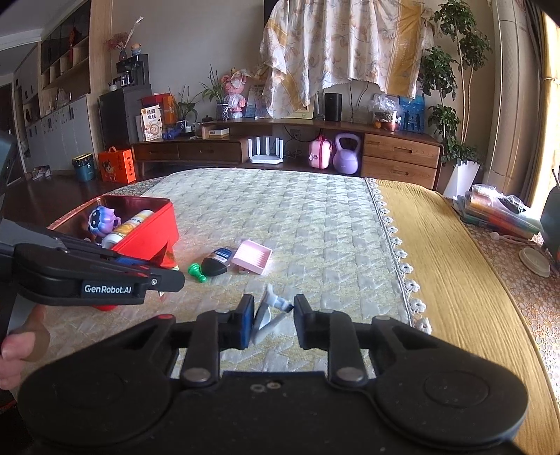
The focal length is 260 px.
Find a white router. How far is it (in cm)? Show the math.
Position in the image: (257, 158)
Endpoints: (248, 150), (283, 150)
Span in the image = 283 - 248 = 35 px
Actual span ≈ 26.3 cm
Distance from the camera = focal length · actual span / span in the image = 260 · 26.3 / 35 = 195.4 cm
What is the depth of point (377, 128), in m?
1.522
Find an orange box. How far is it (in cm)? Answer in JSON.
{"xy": [115, 163], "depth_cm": 204.8}
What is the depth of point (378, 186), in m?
0.580
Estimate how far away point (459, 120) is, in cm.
125.7
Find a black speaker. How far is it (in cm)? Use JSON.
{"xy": [333, 100], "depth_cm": 161.6}
